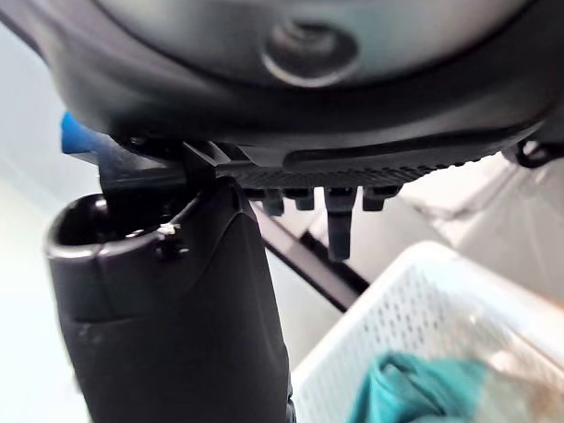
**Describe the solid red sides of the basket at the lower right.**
The basket's sides are white and perforated with small holes, not solid red.

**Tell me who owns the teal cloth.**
The photo can't show who owns the teal cloth.

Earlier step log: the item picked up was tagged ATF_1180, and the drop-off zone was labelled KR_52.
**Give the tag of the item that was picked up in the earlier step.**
ATF_1180

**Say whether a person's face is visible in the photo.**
No, no face is visible.

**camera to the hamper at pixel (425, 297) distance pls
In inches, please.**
9.1

